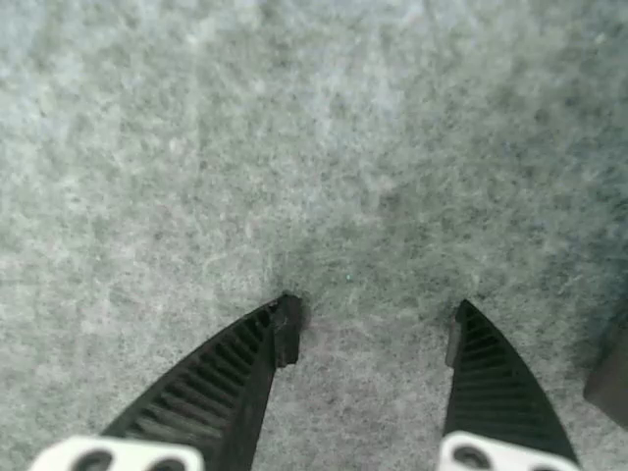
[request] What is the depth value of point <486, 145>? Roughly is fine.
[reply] It's about 4 in away.
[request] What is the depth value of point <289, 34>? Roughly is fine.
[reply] It's about 4 in away.
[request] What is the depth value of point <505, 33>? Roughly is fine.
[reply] It's about 4 in away.
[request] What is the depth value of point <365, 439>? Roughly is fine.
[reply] It's about 6 in away.
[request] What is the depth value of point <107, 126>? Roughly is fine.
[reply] It's about 4 in away.
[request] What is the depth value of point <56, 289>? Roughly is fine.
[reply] It's about 5 in away.
